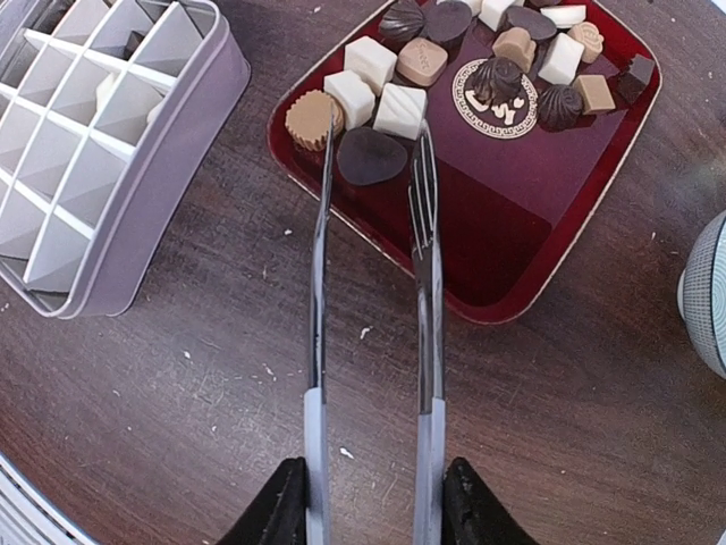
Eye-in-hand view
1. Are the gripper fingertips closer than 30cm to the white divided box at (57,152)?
Yes
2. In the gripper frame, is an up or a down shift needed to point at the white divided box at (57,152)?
Up
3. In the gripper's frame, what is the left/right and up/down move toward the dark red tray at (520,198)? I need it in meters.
0.084m right, then 0.042m up
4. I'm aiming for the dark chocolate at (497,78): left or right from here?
Right
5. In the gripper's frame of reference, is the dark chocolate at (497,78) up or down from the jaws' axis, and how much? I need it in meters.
0.109m up
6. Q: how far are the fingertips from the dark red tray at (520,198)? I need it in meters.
About 0.169m
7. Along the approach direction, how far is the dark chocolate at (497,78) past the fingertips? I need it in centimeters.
About 15.6cm
